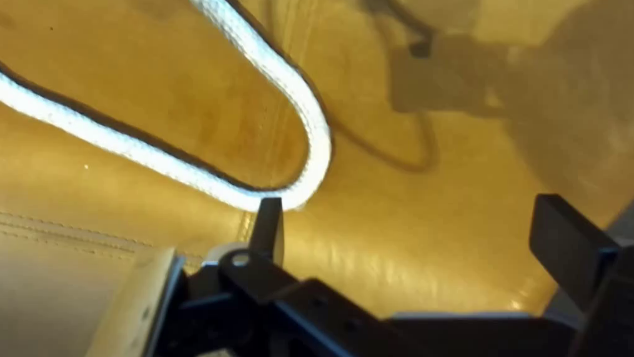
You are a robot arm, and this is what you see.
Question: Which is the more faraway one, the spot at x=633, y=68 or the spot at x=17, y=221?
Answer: The farther one is the spot at x=17, y=221.

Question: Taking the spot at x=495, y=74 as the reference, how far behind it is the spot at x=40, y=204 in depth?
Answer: Roughly 76 millimetres.

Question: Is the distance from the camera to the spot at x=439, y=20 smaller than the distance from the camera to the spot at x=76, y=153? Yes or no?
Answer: yes

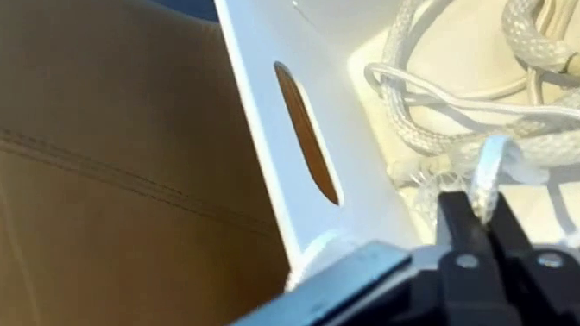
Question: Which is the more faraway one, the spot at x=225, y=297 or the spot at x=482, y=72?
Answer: The farther one is the spot at x=482, y=72.

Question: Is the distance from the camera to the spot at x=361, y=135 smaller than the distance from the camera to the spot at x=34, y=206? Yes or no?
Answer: no

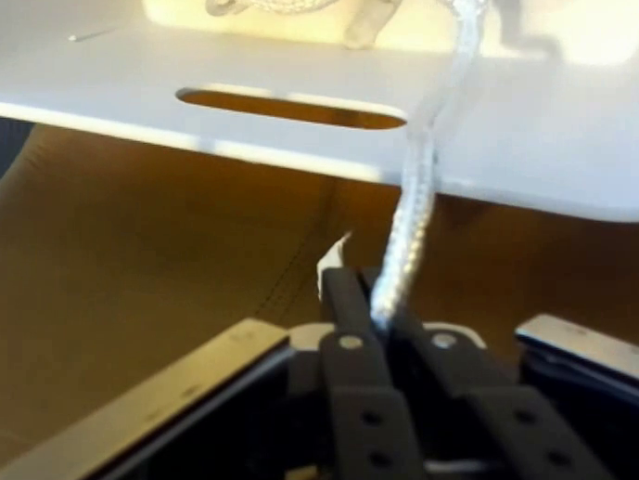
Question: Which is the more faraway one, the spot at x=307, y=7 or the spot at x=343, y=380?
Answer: The farther one is the spot at x=307, y=7.

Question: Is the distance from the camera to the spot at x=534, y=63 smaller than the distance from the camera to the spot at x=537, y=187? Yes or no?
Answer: no

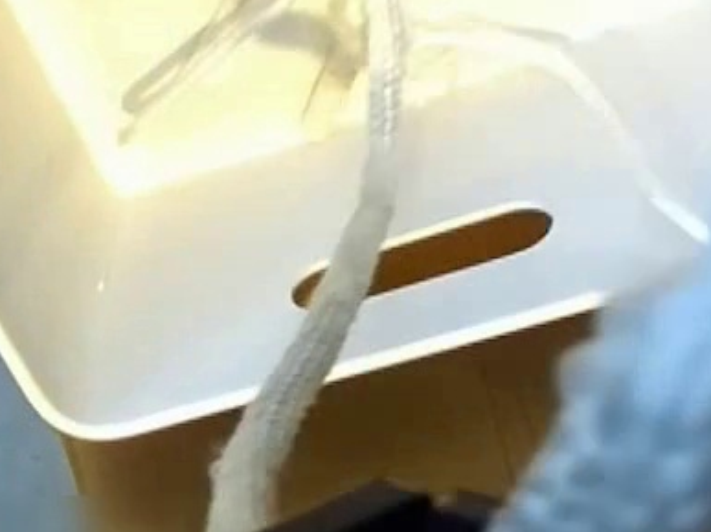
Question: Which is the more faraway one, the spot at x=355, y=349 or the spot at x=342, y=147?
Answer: The farther one is the spot at x=342, y=147.

